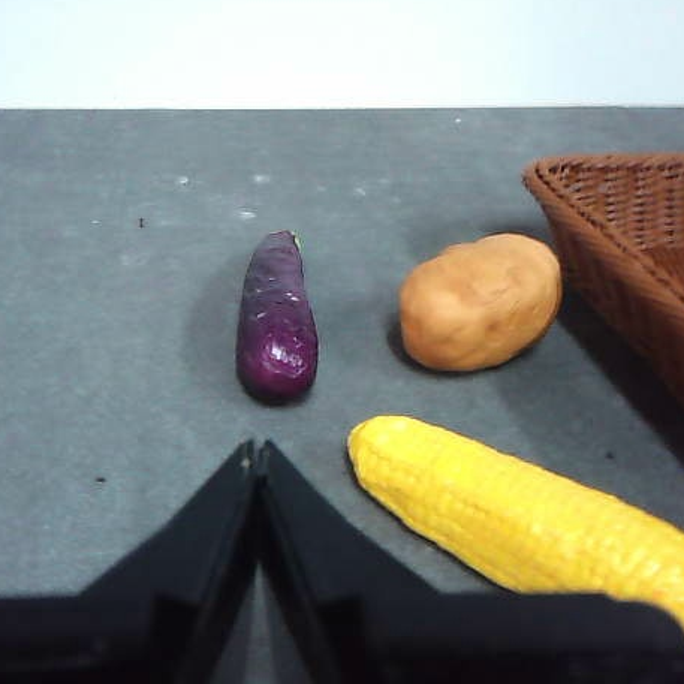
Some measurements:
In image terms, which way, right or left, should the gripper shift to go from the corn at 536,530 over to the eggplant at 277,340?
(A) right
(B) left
(B) left
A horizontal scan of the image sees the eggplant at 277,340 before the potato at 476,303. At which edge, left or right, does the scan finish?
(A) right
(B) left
(A) right
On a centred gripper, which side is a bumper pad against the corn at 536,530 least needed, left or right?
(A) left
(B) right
(A) left
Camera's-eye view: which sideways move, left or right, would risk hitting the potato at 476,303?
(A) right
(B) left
(A) right
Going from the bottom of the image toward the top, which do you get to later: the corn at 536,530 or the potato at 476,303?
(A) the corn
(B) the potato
(B) the potato
